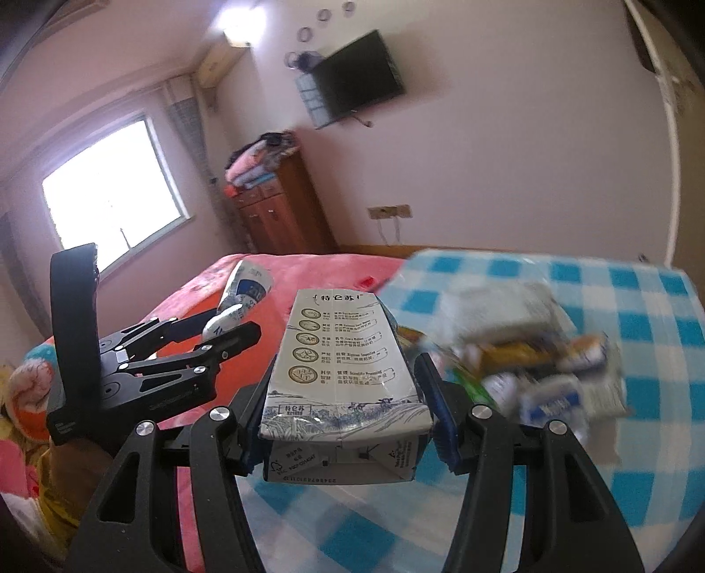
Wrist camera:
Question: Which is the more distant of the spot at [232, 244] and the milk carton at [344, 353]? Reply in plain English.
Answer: That's the spot at [232, 244].

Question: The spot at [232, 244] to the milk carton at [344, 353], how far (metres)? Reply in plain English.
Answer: That's roughly 3.00 metres.

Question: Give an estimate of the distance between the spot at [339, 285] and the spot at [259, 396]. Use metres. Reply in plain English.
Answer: Somewhere around 0.71 metres.

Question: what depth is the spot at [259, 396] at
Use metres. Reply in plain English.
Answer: Depth: 0.09 metres.

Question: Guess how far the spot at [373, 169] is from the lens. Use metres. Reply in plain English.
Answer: Looks like 1.66 metres.

